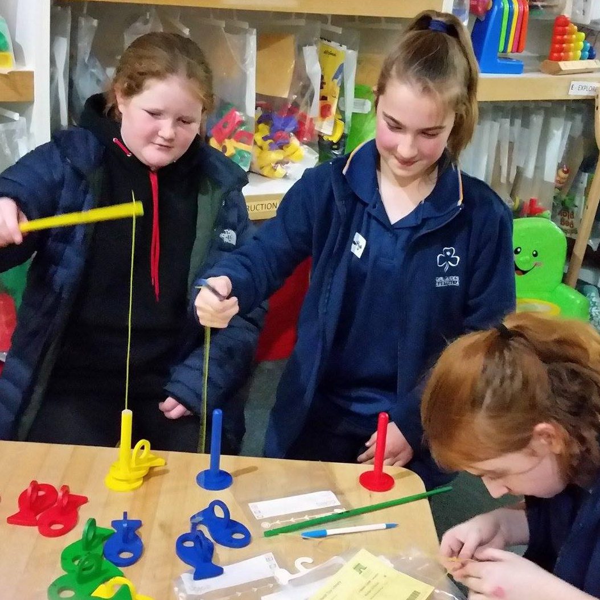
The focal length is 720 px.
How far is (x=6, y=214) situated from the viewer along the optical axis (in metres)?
1.10

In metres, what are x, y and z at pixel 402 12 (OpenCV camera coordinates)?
(0.24, -0.66, 1.66)

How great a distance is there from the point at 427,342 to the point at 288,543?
1.79 feet

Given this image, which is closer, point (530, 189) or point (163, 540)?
point (163, 540)

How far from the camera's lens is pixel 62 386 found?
1.30 m

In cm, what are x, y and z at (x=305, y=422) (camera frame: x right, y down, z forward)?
(1, 22, 133)

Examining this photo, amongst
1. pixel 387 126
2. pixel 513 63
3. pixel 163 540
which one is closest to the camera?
pixel 163 540

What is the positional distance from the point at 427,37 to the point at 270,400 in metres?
1.15

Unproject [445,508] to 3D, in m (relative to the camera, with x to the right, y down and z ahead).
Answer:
(0.34, 0.49, 1.69)

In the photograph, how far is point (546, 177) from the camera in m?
2.41

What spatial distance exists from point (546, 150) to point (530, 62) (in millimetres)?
314

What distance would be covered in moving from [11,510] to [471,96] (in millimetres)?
935

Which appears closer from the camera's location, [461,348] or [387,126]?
[461,348]

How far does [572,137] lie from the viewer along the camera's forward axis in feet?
8.25

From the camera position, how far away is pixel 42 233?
1.25 metres

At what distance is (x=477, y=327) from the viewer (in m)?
1.26

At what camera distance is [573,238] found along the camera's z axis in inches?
107

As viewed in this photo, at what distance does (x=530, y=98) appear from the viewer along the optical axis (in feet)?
7.00

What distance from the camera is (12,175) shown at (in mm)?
1176

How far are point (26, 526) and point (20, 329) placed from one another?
528mm

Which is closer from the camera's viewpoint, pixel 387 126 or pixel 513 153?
pixel 387 126

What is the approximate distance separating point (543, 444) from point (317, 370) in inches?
20.4

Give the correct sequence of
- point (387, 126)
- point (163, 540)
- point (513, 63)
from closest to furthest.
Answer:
point (163, 540), point (387, 126), point (513, 63)
